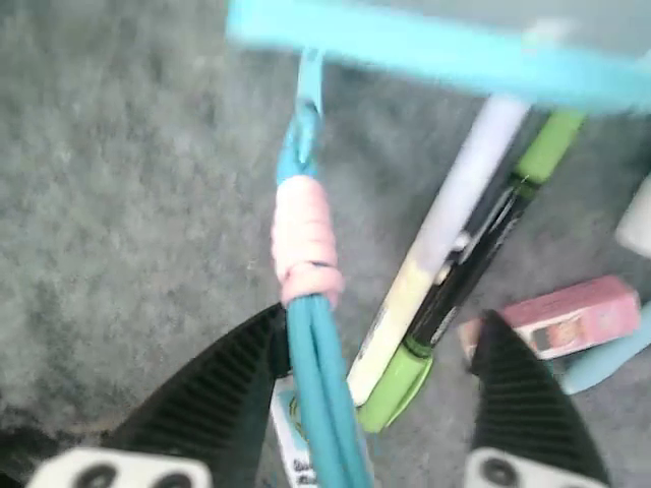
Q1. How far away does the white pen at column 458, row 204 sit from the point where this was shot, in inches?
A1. The image puts the white pen at column 458, row 204 at a depth of 5.7 inches.

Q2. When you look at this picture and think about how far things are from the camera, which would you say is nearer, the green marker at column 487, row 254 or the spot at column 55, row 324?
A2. Depth-wise, of the green marker at column 487, row 254 and the spot at column 55, row 324, the nearer is the green marker at column 487, row 254.

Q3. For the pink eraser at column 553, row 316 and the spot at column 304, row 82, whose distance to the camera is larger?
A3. Between the pink eraser at column 553, row 316 and the spot at column 304, row 82, the one lying at greater depth is the pink eraser at column 553, row 316.

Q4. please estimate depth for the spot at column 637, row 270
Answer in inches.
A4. From the viewpoint of this photo, the spot at column 637, row 270 is 6.5 inches away.

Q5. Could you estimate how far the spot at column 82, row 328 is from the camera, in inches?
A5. The spot at column 82, row 328 appears at a camera distance of 7.1 inches.

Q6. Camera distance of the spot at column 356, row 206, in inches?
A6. The range from the camera to the spot at column 356, row 206 is 6.2 inches.

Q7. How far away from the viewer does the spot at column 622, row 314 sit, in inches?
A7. From the viewpoint of this photo, the spot at column 622, row 314 is 6.2 inches away.

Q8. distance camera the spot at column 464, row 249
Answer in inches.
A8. The spot at column 464, row 249 lies at roughly 6.1 inches from the camera.

